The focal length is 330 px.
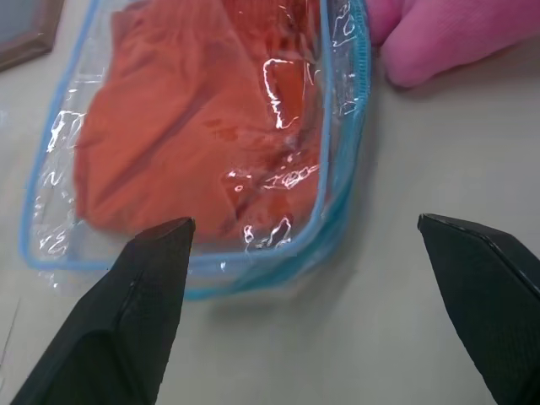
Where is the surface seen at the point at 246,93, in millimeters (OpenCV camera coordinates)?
(-12, -58, 175)

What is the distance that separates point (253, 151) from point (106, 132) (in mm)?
98

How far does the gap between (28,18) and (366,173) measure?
16.84 inches

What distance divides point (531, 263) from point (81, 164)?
0.696ft

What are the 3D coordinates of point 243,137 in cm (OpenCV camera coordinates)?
(-1.3, -3.3, 16.4)

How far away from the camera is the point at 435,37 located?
0.147 meters

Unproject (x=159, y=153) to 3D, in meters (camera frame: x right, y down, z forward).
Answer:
(-0.060, -0.028, 0.181)

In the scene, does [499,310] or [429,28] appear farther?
[429,28]

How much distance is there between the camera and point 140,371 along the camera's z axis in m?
0.064

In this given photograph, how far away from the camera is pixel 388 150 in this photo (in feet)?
0.550

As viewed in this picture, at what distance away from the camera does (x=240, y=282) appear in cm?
14.7

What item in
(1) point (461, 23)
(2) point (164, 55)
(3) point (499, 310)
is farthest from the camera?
(2) point (164, 55)

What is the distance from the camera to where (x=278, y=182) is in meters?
0.152

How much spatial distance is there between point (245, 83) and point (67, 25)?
30.7 cm

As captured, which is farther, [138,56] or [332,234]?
[138,56]

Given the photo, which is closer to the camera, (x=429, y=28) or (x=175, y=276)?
(x=175, y=276)

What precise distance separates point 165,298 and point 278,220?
0.076 m

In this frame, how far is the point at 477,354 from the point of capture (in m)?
0.075

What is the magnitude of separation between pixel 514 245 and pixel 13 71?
0.493 m

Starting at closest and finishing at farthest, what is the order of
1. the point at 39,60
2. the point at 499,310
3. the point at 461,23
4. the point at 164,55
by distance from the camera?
the point at 499,310 < the point at 461,23 < the point at 164,55 < the point at 39,60

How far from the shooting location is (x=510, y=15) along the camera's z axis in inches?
5.18

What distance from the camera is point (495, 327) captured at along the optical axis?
0.069 meters

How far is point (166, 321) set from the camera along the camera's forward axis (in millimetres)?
76
